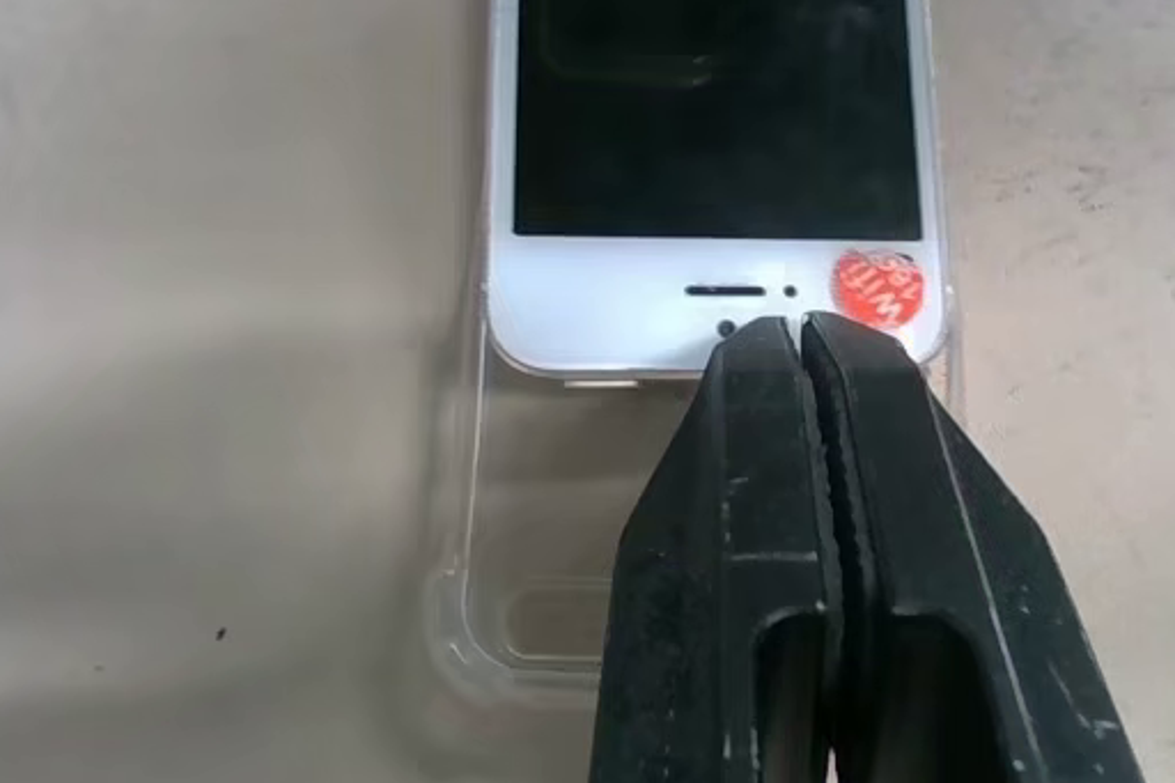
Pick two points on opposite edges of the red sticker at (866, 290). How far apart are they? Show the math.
Actual size ≈ 1.1 cm
Edges: (831, 288), (925, 294)
Apparent size = √((925 - 831)² + (294 - 288)²) = 94 px
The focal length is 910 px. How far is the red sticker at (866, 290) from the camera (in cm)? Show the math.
Distance from the camera = focal length · actual size / apparent size = 910 · 1.1 / 94 = 10.6 cm
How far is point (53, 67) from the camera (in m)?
0.123
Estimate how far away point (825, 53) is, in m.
0.115
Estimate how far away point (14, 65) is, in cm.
12.3
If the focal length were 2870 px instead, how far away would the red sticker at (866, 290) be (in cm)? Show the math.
Distance from the camera = focal length · actual size / apparent size = 2870 · 1.1 / 94 = 33.6 cm
